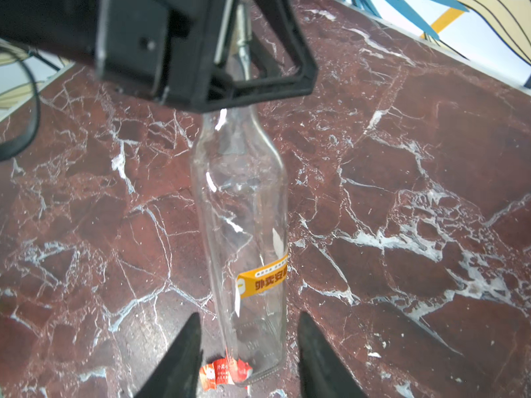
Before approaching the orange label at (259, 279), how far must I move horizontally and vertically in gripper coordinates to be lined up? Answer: right: 0.6 cm, down: 2.1 cm
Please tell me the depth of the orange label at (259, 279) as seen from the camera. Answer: about 14.4 cm
